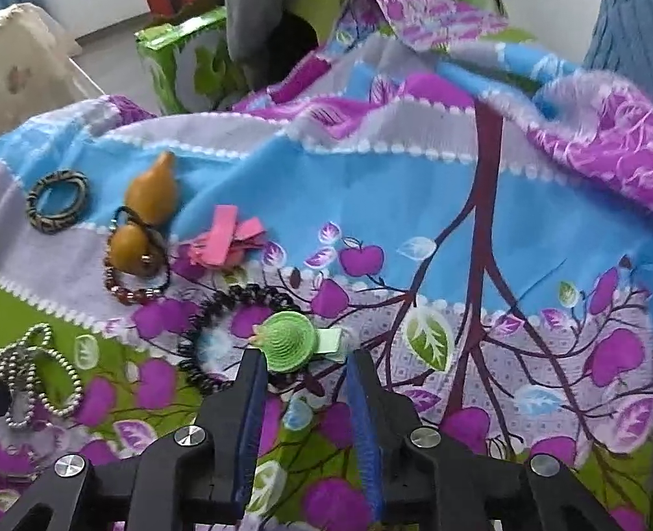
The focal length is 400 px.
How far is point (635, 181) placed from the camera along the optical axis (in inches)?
4.75

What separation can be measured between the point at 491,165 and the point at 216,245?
0.460 ft

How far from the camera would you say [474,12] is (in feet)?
1.105

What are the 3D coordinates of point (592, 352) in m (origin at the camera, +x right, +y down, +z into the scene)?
(0.106, 0.034, 0.129)

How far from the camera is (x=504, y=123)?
0.195 m

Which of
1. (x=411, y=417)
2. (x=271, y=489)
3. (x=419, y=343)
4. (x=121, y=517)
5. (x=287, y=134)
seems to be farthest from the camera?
(x=287, y=134)

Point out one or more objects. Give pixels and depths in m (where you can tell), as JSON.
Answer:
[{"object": "green hat-shaped clip", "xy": [289, 338], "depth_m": 0.146}, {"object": "green carton", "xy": [188, 59], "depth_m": 0.602}, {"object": "black beaded bracelet", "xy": [214, 338]}, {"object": "pink clip", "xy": [224, 241], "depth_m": 0.177}]

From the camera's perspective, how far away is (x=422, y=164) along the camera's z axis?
7.58 inches

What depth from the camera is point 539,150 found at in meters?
0.183

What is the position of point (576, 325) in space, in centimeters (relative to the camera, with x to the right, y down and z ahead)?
(10.8, 2.6, 14.5)

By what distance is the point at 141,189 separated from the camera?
19.1cm

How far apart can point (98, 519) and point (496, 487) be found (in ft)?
0.262

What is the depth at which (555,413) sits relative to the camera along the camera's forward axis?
12.7 centimetres

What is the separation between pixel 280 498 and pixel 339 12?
509mm

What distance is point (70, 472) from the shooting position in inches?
2.42

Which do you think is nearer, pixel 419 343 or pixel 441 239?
pixel 419 343

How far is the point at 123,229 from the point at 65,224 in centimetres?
7.4

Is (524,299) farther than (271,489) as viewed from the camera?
Yes
